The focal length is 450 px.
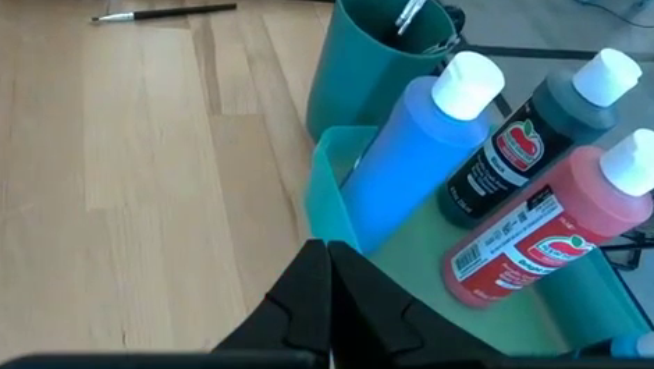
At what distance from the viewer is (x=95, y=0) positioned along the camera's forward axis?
1.288ft

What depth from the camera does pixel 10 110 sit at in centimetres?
30.5

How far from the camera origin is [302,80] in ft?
1.40

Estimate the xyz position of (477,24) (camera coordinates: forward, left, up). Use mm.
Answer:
(2357, -760, 813)

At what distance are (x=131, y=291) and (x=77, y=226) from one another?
2.26 inches

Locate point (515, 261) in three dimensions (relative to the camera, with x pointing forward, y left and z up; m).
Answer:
(0.294, -0.117, -0.048)

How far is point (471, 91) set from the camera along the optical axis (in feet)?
0.73

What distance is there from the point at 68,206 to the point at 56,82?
11.3 centimetres

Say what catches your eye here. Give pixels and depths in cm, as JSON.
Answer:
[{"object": "green tray", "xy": [331, 201], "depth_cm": 28.8}]

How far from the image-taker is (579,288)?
0.34 meters

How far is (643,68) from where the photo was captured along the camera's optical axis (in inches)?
103.93

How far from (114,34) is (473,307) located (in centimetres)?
37.1

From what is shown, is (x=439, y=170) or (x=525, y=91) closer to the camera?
(x=439, y=170)

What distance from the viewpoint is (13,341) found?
0.23 metres

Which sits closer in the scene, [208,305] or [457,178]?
[208,305]

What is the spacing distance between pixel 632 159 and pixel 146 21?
1.253ft

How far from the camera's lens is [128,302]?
0.867 ft

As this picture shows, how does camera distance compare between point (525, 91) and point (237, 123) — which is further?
point (525, 91)
